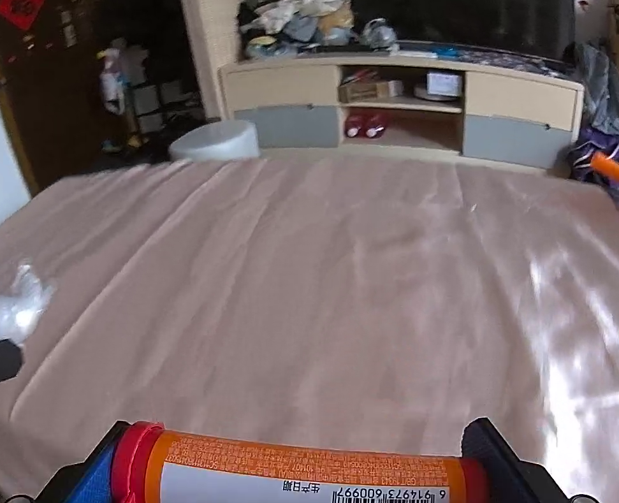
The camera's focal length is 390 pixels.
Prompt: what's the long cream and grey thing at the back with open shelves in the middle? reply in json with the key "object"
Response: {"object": "tv cabinet"}

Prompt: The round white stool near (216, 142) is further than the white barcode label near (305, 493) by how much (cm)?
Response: 123.8cm

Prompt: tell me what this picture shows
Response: a gripper holds an orange tube-shaped package with a barcode over a table with a wrinkled pinkish cover, with a cluttered tv cabinet in the room behind.

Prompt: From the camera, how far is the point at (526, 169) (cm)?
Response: 140.1cm

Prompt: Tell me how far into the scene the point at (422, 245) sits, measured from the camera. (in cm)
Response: 37.8cm

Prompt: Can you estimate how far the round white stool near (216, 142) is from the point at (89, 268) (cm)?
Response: 100.0cm

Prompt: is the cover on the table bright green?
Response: no, it's a dusty pink

